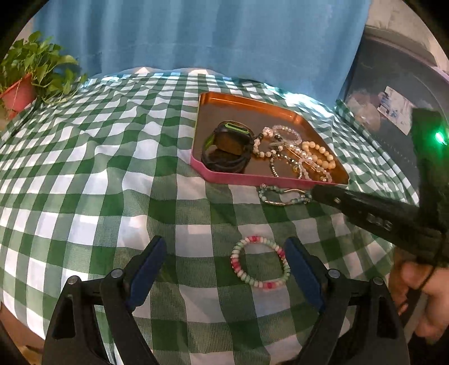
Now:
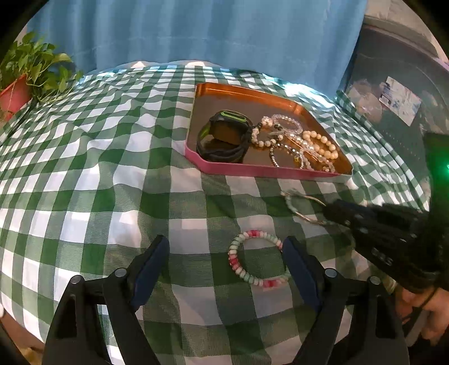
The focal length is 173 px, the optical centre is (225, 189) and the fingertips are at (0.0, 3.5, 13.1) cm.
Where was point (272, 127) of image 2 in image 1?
[272, 137]
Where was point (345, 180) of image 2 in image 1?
[341, 190]
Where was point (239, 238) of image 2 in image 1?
[240, 243]
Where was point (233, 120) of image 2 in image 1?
[236, 132]
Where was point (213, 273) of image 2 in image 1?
[216, 275]
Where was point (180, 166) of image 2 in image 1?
[186, 174]
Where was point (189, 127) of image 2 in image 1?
[194, 137]
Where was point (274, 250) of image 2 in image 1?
[273, 255]
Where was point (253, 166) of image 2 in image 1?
[254, 176]
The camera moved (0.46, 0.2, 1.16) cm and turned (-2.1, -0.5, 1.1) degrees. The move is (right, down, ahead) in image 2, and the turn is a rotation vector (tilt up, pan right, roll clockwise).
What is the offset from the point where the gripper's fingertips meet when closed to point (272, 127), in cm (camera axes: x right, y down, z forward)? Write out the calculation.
In image 1: (272, 137)
Lens distortion: small
Corrected for the turn = (272, 137) rotated by (2.1, 0.5, -1.1) degrees = (273, 129)
Shift in y = 129 − 127 = 2 px, too small to triangulate
Estimated depth ≈ 27.2 cm
Right of the camera ≈ 8.0 cm
Down from the camera ≈ -10.5 cm
From the fingertips = (right, down, depth) − fingertips = (8.0, -10.5, 27.2) − (0.0, 3.5, 13.1) = (8.0, -14.0, 14.1) cm
Would closing now pinch that exact spot? no
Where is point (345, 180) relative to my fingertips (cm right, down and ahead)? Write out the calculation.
In image 1: (341, 190)
Lens distortion: too large to triangulate
Estimated depth ≈ 21.1 cm
Right of the camera ≈ 17.8 cm
Down from the camera ≈ -1.2 cm
From the fingertips = (right, down, depth) − fingertips = (17.8, -1.2, 21.1) − (0.0, 3.5, 13.1) = (17.8, -4.7, 8.0) cm
Would closing now pinch that exact spot? no
